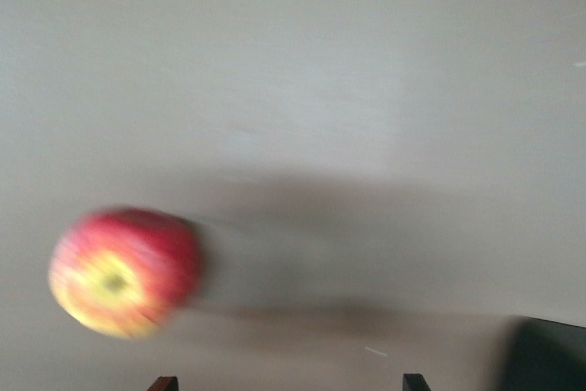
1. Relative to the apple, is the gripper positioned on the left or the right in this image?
Right
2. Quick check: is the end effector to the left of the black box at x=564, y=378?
Yes
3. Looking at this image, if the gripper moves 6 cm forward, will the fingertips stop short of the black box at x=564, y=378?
No
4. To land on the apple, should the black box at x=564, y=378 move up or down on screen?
Up
